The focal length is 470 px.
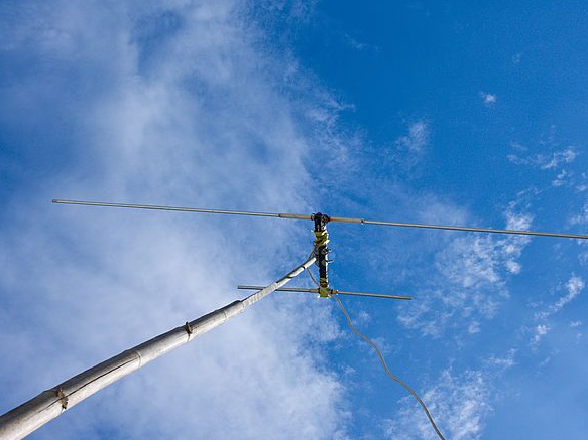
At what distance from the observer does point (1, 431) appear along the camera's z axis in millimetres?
4116

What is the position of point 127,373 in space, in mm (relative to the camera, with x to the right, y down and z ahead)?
(-1974, 1845, 5651)

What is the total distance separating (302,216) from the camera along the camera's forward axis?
11.9 meters

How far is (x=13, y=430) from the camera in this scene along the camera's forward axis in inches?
166

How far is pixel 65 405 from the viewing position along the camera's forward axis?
15.4 ft

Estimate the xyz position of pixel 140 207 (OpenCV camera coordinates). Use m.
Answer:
(-3.64, -0.25, 11.41)

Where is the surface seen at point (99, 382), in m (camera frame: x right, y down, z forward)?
(-2.11, 1.79, 5.18)

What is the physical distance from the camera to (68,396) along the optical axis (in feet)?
15.6

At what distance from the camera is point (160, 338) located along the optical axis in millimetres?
6322

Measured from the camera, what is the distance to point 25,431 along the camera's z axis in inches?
172

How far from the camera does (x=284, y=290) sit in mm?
13043

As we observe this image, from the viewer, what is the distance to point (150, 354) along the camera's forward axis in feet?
19.7
